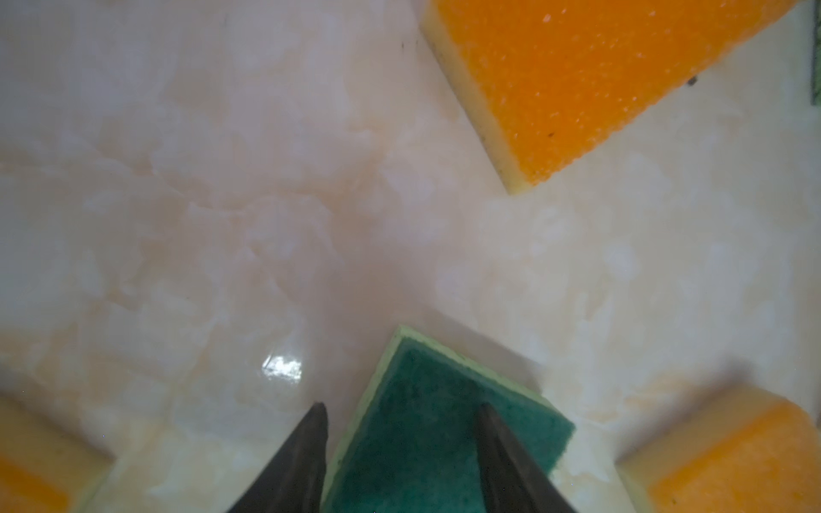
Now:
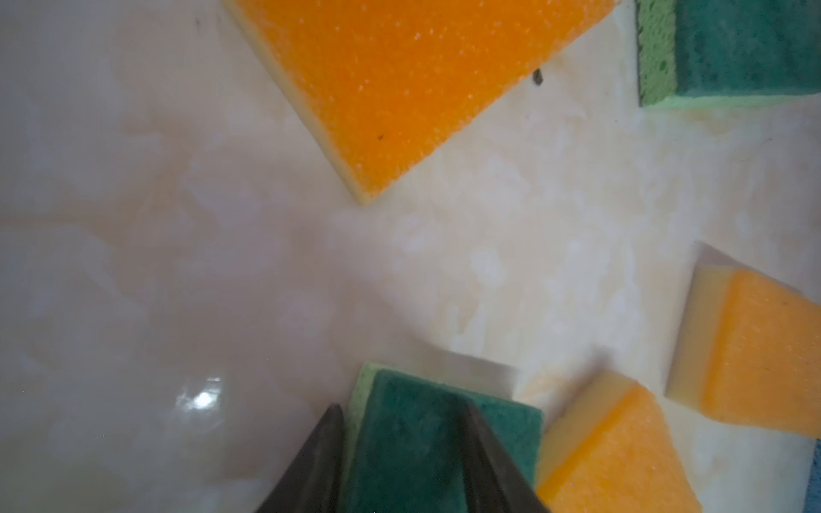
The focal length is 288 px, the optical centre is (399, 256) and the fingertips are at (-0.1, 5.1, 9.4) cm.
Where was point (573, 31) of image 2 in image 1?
[746, 32]
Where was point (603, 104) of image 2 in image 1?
[766, 103]
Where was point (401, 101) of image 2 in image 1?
[571, 103]
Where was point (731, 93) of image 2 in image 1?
out of view
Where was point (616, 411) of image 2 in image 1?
[759, 424]
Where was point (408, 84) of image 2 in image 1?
[579, 89]
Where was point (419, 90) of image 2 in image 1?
[588, 94]
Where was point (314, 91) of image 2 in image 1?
[497, 97]
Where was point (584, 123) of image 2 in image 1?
[741, 124]
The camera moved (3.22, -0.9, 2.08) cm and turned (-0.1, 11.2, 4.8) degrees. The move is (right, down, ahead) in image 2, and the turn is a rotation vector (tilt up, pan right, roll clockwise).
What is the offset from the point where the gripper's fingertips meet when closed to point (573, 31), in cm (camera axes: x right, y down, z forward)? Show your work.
Match in image 1: (746, 32)
Lens distortion: small
With the camera's turn undone = (746, 32) rotated by (0.1, -11.2, -4.8) degrees = (618, 49)
Shift in x = 618 - 573 = 45 px
Pixels from centre = 618 - 399 = 219 px
Depth = (focal length * move right - pixels from centre * move ahead) / shift = (288 * 3.22 - 219 * 2.08) / 45 = (927.36 - 455.52) / 45 = 471.84 / 45 = 10.5 cm
Right of the camera: about 6.4 cm
Down from the camera: about -7.7 cm
Offset = (right, down, depth) - fingertips = (6.4, -7.7, 10.5) - (-0.1, 5.1, 9.4) = (6.5, -12.8, 1.1) cm
Is that point where the fingertips would close? no
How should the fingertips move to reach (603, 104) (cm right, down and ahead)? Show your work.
Match in image 1: (766, 103)
Lens distortion: small
With the camera's turn undone = (766, 103) rotated by (0.1, -11.2, -4.8) degrees = (636, 108)
Shift in x = 636 - 603 = 33 px
Pixels from centre = 636 - 399 = 237 px
Depth = (focal length * move right - pixels from centre * move ahead) / shift = (288 * 3.22 - 237 * 2.08) / 33 = (927.36 - 492.96) / 33 = 434.4 / 33 = 13.2 cm
Right of the camera: about 9.4 cm
Down from the camera: about -6.5 cm
Offset = (right, down, depth) - fingertips = (9.4, -6.5, 13.2) - (-0.1, 5.1, 9.4) = (9.5, -11.6, 3.8) cm
Is that point where the fingertips would close? no
